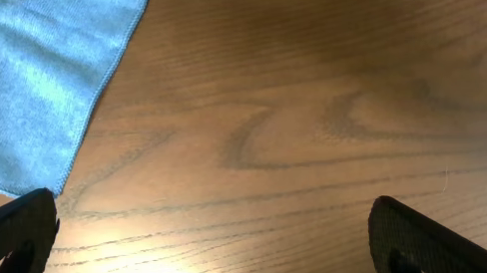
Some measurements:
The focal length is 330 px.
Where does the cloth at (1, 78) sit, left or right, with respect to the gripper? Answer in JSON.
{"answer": "left"}
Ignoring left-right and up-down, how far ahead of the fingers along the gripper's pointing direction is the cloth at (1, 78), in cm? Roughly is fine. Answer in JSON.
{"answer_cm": 18}
